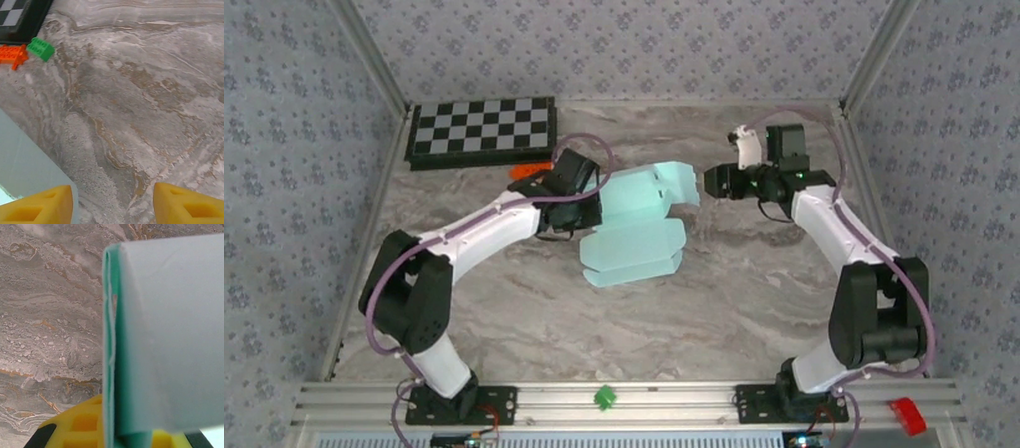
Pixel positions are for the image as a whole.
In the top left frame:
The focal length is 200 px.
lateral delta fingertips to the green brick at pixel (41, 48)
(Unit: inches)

Maybe 5.2 inches left.

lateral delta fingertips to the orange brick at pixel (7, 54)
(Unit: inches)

Maybe 8.4 inches left.

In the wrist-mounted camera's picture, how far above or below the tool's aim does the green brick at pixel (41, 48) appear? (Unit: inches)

Looks like 1.5 inches up.

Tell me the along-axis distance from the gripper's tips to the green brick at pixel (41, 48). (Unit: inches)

Approx. 12.7 inches.

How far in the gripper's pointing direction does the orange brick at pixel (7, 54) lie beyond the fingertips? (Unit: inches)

Approximately 13.9 inches.

